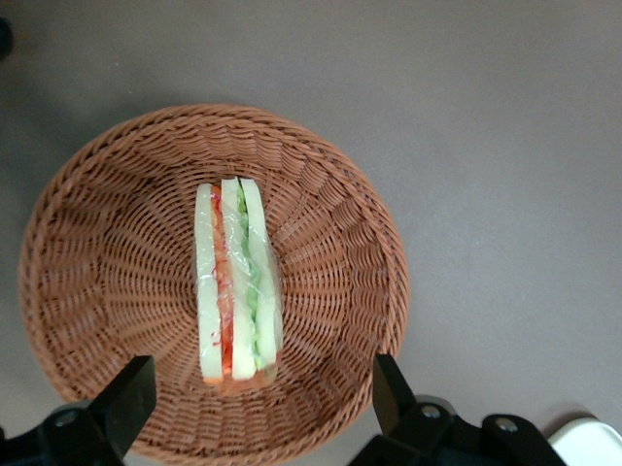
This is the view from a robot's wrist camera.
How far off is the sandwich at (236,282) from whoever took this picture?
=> ~24.0 cm
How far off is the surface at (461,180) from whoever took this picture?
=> ~33.1 cm
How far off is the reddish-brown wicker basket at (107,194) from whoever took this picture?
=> ~29.2 cm
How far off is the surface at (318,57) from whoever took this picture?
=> ~30.8 cm
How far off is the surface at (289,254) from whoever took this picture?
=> ~31.5 cm
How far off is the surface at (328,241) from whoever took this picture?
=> ~31.8 cm
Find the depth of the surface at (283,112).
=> ~31.4 cm
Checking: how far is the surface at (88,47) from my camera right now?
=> ~29.9 cm
